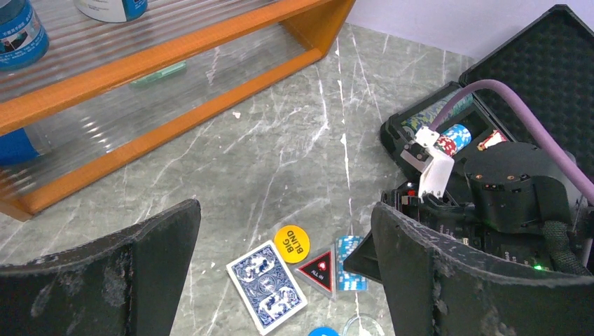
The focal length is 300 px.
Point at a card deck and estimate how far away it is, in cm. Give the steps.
Location: (271, 293)
Endpoints: (244, 300), (290, 273)
Apparent span = √((290 - 244)² + (300 - 273)²) = 53 px
Real span ≈ 6.3 cm
Distance = focal length × real span / apparent span = 300 × 6.3 / 53 = 35.7 cm
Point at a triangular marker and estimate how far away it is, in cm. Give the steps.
Location: (314, 269)
Endpoints: (295, 274), (335, 272)
Apparent span = √((335 - 295)² + (274 - 272)²) = 40 px
Real span ≈ 5.5 cm
Distance = focal length × real span / apparent span = 300 × 5.5 / 40 = 41.2 cm
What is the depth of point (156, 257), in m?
0.103
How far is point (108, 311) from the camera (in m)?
0.077
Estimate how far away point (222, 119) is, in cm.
45.4
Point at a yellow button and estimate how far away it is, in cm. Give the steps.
Location: (291, 239)
Endpoints: (284, 227), (302, 260)
Apparent span = √((302 - 284)² + (260 - 227)²) = 38 px
Real span ≈ 4.9 cm
Distance = focal length × real span / apparent span = 300 × 4.9 / 38 = 38.7 cm
